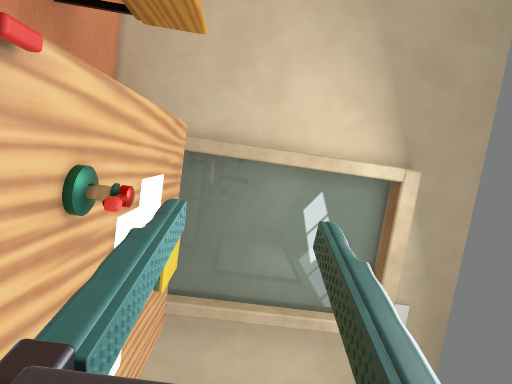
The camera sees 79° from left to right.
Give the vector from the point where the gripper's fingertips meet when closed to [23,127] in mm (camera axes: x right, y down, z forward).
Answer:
(-360, -118, 317)

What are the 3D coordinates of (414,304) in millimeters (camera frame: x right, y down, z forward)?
(1499, 1064, 2933)

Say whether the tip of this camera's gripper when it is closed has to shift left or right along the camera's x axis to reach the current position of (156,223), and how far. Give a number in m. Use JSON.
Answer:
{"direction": "left", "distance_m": 0.040}

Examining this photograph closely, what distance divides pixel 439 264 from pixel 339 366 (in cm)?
135.3

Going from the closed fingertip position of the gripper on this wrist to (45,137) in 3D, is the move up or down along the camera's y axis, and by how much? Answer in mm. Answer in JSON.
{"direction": "up", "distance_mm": 113}

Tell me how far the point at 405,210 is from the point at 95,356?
286.8cm

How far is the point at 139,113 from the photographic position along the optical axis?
99.8cm

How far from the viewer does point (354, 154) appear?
8.989 feet

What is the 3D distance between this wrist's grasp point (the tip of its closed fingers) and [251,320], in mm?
2732

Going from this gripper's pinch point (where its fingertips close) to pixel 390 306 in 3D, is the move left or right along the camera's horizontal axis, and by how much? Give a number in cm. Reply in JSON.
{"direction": "right", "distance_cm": 4.8}

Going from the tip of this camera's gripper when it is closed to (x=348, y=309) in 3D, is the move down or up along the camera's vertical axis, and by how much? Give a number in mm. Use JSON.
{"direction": "down", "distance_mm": 23}

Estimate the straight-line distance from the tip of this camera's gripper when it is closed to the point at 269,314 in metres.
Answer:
2.720

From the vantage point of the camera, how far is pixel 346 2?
8.491 feet

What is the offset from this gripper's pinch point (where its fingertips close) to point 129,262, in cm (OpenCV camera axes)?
(-4.0, 0.6, -6.4)

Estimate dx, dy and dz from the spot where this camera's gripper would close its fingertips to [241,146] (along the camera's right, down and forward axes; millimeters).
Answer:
(-114, -384, 2329)

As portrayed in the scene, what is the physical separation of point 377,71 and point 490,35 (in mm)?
1028

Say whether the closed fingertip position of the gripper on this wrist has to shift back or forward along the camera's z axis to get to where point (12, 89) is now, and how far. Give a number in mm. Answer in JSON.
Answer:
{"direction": "forward", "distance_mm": 283}

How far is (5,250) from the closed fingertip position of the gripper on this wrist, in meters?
0.504

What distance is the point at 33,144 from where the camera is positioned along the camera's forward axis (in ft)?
1.682

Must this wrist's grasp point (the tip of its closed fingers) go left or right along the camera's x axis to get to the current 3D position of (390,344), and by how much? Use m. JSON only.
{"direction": "right", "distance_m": 0.040}
